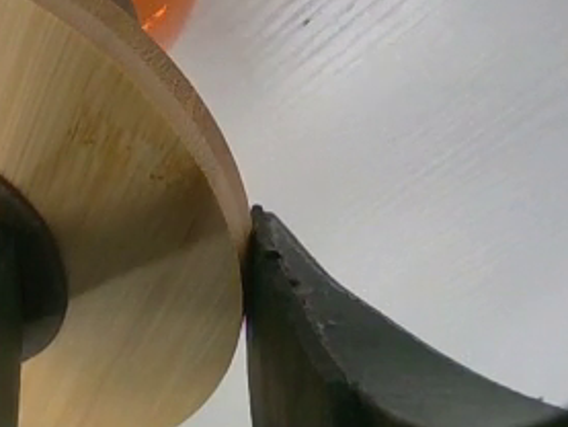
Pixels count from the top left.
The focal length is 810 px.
Compute the depth of the surface at <550, 187> in camera coordinates. No need to be exact. Reply in plain English.

Roughly 319 millimeters.

Which of the two, the surface at <392, 33> or the surface at <421, 235>, is further from the camera? Reply in plain English.

The surface at <421, 235>.

What's the depth of the surface at <468, 152> in this frame? No need to be exact. Reply in plain English.

Somewhere near 310 millimeters.

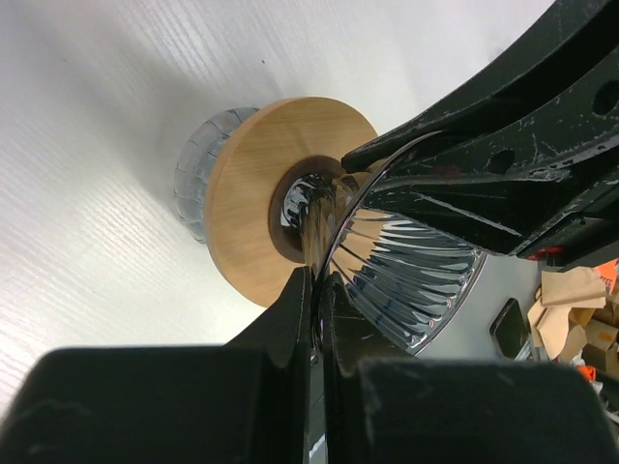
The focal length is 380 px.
Compute the depth of the surface at <601, 145> in camera coordinates. No need to be exact. Reply in plain English.

Roughly 91 millimeters.

Which of the two, the surface at <472, 391> or the surface at <299, 201>, is further from the camera? Reply in plain English.

The surface at <299, 201>.

What's the depth of the surface at <493, 437> in this frame? No need to be exact. Reply in plain English.

Somewhere near 29 millimeters.

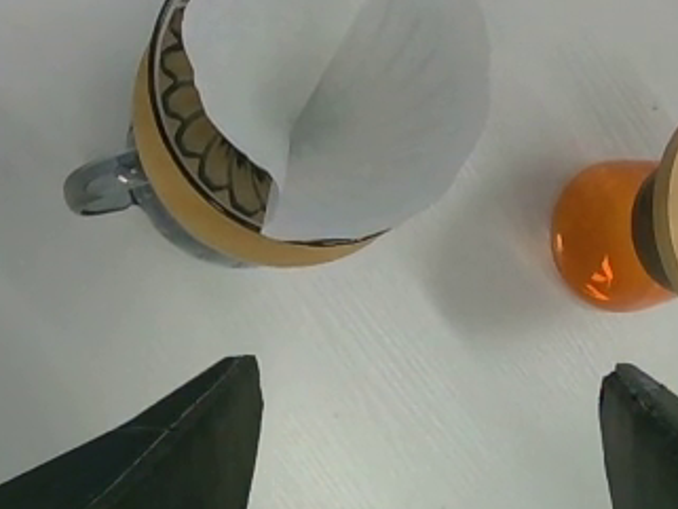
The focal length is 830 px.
Compute the depth of the surface at <412, 324> in camera coordinates. No need to be exact. Reply in plain English.

Roughly 451 millimeters.

Which of the two, the surface at <385, 408> or the surface at <210, 77>, is further from the camera? Reply in plain English.

The surface at <385, 408>.

What's the depth of the surface at <662, 440> in this frame? No need to be exact. Reply in plain English.

Somewhere near 105 millimeters.

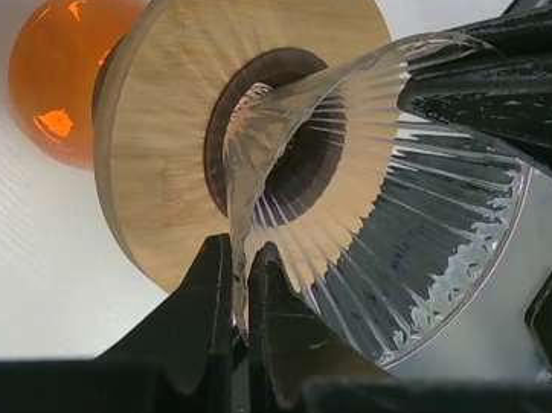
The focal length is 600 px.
Compute the depth of the surface at <95, 217> in camera coordinates. No need to be exact. Reply in plain English.

Roughly 314 millimeters.

Which of the two, the surface at <247, 150> or the surface at <330, 308>, is further from the camera? Reply in plain English.

The surface at <330, 308>.

What's the depth of the surface at <526, 215> in this frame? No need to be exact. Reply in plain English.

Somewhere near 644 millimeters.

